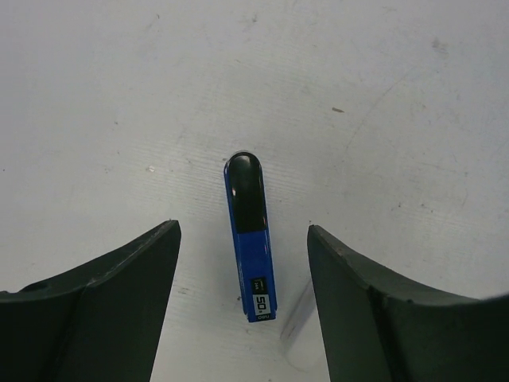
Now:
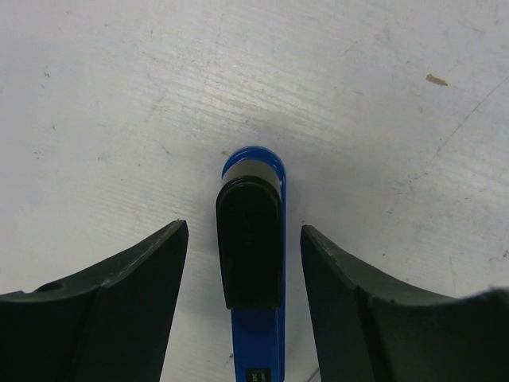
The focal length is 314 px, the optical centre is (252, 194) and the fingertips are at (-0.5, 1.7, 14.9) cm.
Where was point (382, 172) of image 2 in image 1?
[317, 162]
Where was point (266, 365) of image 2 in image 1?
[263, 275]
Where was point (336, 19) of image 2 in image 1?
[278, 83]
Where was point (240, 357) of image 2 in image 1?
[246, 271]
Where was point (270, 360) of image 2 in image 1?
[265, 271]
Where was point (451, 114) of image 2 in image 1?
[349, 127]
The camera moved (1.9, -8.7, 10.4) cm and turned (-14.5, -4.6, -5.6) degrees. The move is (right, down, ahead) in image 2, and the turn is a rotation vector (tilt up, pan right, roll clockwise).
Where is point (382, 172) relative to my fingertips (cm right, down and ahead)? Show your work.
Same point in image 1: (317, 162)
Lens distortion: small
Without the rotation = (317, 162) rotated by (14.5, 4.6, 5.6) degrees = (356, 85)
Parallax in y = 85 - 172 = -87 px
Pixels from centre = 85 - 194 = -109 px
Depth = (focal length * move down - pixels from centre * move ahead) / parallax = (314 * (-8.7) - (-109) * 10.4) / (-87) = (-2731.8 - (-1133.6)) / (-87) = -1598.2 / (-87) = 18.4 cm
Right of the camera = (x - centre x) * depth / focal length = (382 - 252) * 18.4 / 314 = 7.6 cm
Down from the camera = (y - centre y) * depth / focal length = (172 - 194) * 18.4 / 314 = -1.3 cm
Offset = (right, down, depth) - fingertips = (7.6, -1.3, 18.4) - (-0.5, 1.7, 14.9) = (8.1, -3.0, 3.5) cm
Between the fingers? no
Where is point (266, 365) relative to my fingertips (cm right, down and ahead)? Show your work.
Same point in image 1: (263, 275)
Lens distortion: small
Without the rotation = (263, 275) rotated by (14.5, 4.6, 5.6) degrees = (284, 196)
Parallax in y = 196 - 365 = -169 px
Pixels from centre = 196 - 194 = 2 px
Depth = (focal length * move down - pixels from centre * move ahead) / parallax = (314 * (-8.7) - 2 * 10.4) / (-169) = (-2731.8 - 20.8) / (-169) = -2752.6 / (-169) = 16.3 cm
Right of the camera = (x - centre x) * depth / focal length = (266 - 252) * 16.3 / 314 = 0.7 cm
Down from the camera = (y - centre y) * depth / focal length = (365 - 194) * 16.3 / 314 = 8.9 cm
Offset = (right, down, depth) - fingertips = (0.7, 8.9, 16.3) - (-0.5, 1.7, 14.9) = (1.2, 7.2, 1.4) cm
Between the fingers? no
